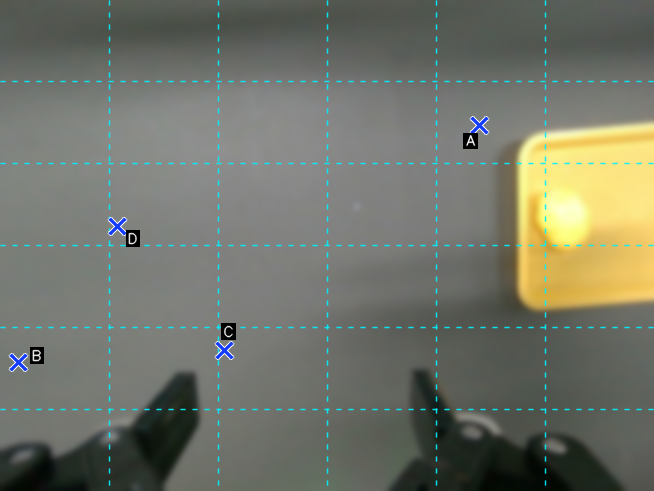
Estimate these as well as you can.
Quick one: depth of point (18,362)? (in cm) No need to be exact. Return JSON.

{"answer_cm": 65}

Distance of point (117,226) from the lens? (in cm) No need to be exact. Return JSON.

{"answer_cm": 61}

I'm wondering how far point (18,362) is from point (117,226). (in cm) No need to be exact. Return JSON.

{"answer_cm": 30}

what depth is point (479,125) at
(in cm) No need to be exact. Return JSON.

{"answer_cm": 58}

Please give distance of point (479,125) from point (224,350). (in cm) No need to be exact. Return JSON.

{"answer_cm": 53}

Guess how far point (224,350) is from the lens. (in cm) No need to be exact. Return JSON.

{"answer_cm": 65}

